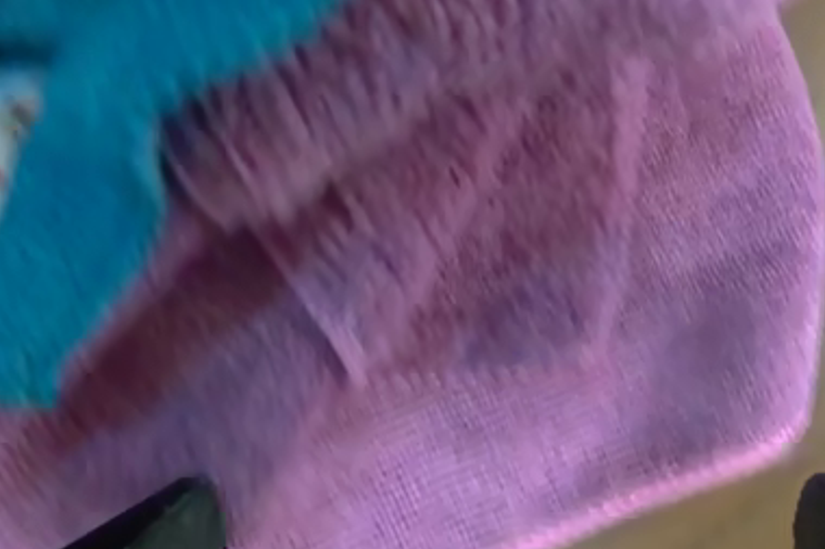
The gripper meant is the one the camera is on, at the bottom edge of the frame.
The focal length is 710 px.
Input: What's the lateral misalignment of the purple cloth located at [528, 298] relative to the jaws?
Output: 6 millimeters right
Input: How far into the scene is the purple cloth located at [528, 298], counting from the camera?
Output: 126 millimeters
